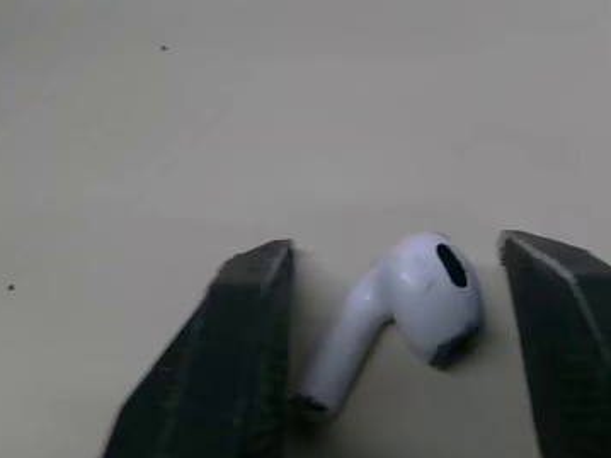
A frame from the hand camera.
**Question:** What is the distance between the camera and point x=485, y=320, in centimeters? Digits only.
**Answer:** 9.7

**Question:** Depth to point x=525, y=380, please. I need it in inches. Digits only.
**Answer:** 3.6

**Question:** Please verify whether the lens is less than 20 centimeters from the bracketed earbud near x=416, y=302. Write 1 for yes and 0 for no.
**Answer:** 1

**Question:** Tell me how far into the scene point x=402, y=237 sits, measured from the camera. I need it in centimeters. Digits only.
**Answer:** 10.2

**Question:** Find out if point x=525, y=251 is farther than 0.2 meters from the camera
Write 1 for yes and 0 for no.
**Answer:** 0

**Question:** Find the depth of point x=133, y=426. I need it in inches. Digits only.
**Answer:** 2.6

